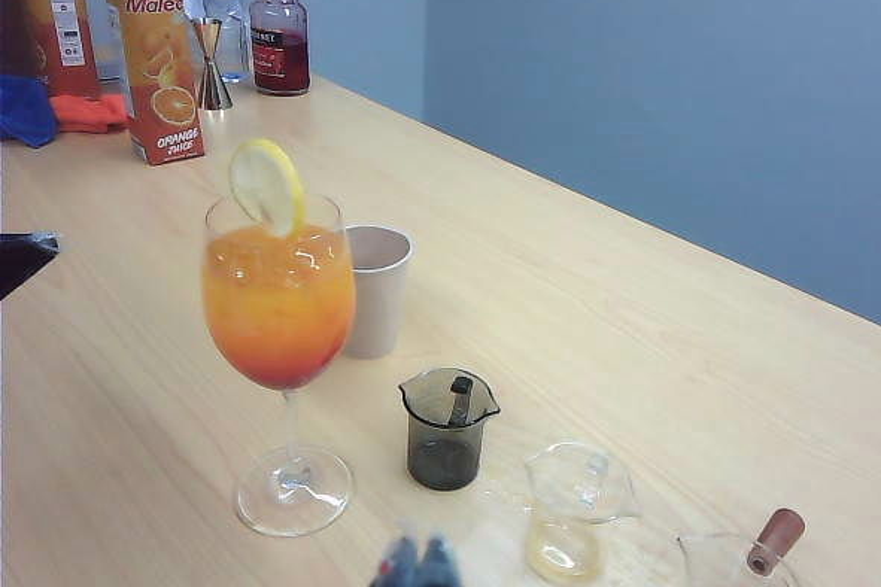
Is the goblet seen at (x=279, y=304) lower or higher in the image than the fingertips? higher
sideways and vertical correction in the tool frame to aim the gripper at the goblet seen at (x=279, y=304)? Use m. left: 0.096, then down: 0.099
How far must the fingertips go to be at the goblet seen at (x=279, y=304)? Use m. 0.254
